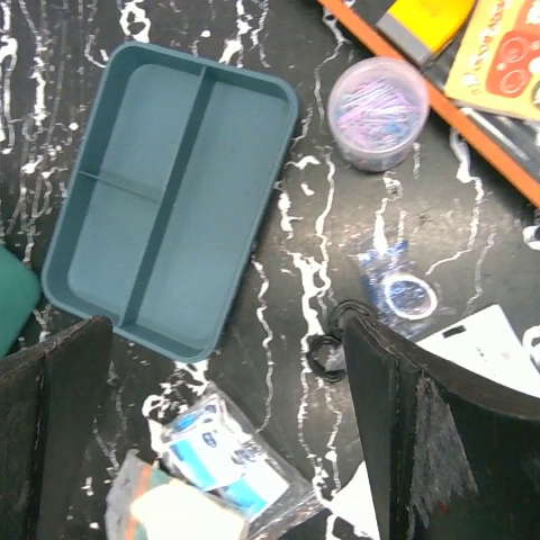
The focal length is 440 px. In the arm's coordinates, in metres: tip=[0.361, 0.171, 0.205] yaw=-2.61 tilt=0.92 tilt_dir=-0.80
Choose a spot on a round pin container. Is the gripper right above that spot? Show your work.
Round pin container: at (377, 99)
Going straight down, the gripper lands at: (309, 298)
Offset right in the image ≈ 0.050 m
Offset up in the image ≈ 0.123 m
Image right, in the arm's axes = (cos(yaw), sin(yaw)) = (cos(-2.61), sin(-2.61)) = (-0.862, -0.507)
Image up, in the arm's axes = (-sin(yaw), cos(yaw)) = (0.507, -0.862)
Move = offset right × image right + offset up × image up = 0.050 × (-0.862, -0.507) + 0.123 × (0.507, -0.862) = (0.019, -0.131) m
Goal = tip + move = (0.361, 0.171) + (0.019, -0.131) = (0.380, 0.040) m
Length of the move = √(0.019² + (-0.131)²) = 0.132 m
Lined up (within 0.02 m)? 0.132 ≥ 0.02, so no
